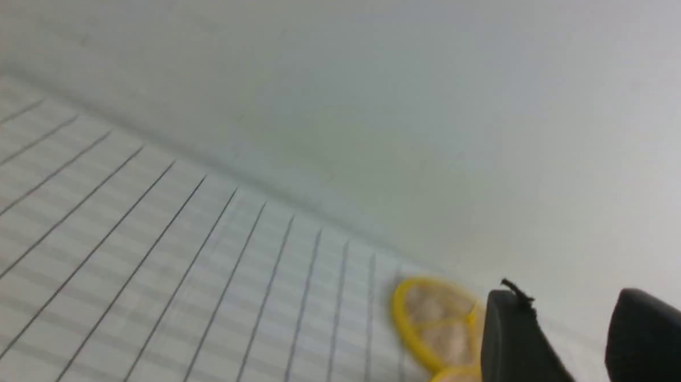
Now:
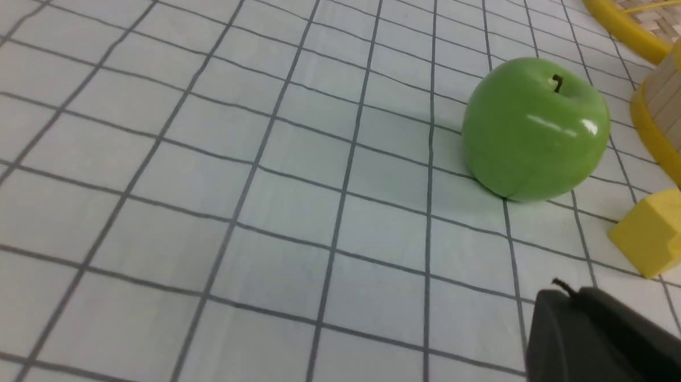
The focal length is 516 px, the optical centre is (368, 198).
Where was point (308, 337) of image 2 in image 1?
out of view
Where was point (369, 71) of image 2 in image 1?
out of view
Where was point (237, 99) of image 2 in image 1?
out of view
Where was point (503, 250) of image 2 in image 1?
out of view
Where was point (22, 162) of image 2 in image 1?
out of view
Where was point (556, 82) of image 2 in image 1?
out of view
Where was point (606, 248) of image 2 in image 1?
out of view
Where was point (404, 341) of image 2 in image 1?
out of view
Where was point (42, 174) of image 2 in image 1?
out of view
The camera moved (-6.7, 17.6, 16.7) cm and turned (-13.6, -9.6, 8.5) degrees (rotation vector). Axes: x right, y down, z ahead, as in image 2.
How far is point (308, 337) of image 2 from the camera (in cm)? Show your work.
In image 1: out of view, so can't triangulate
Estimated depth ≈ 20.8 cm
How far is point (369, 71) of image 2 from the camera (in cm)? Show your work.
In image 1: out of view, so can't triangulate
Estimated depth ≈ 34.7 cm
